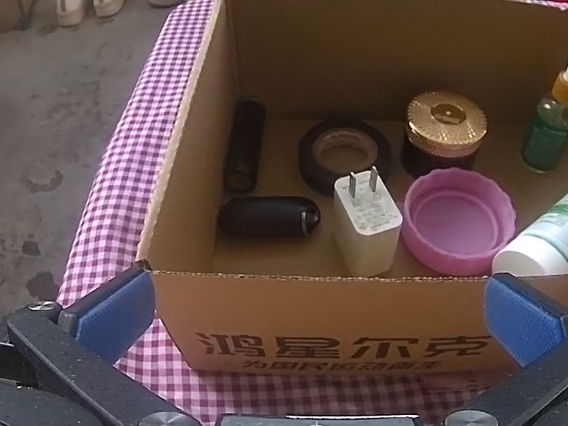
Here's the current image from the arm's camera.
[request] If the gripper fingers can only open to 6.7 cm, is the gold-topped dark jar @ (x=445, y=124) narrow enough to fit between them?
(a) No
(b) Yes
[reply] b
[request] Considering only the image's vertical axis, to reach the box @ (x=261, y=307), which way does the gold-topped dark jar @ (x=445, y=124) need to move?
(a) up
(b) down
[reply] b
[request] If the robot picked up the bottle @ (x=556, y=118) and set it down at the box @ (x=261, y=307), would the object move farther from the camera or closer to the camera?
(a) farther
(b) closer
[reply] b
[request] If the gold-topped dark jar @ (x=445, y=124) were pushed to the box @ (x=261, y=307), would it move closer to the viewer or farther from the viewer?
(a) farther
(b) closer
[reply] b
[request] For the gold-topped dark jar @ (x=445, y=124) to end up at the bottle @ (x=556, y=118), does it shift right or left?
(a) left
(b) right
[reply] b
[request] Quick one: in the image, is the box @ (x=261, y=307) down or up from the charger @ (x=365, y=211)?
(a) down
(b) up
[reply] a
